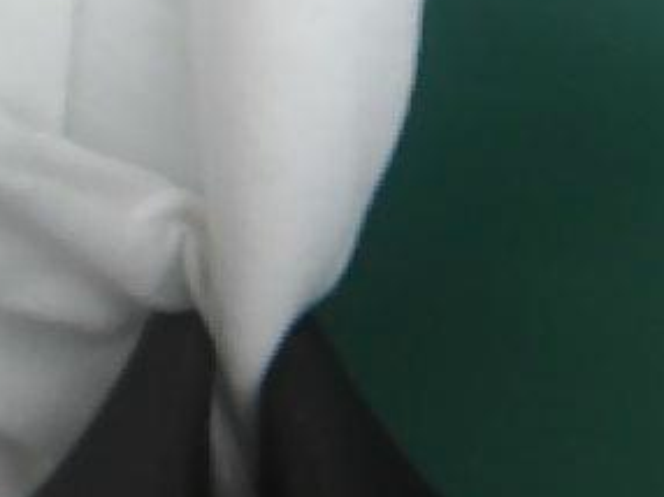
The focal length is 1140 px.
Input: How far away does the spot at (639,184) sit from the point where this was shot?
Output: 12.6 centimeters
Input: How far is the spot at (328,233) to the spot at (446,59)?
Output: 2.3 centimeters
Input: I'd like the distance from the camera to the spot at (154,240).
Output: 11.8 centimeters
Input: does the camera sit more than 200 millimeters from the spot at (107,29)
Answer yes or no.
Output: No
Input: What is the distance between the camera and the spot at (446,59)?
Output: 11.9 centimeters
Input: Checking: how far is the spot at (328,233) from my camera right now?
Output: 11.4 centimeters
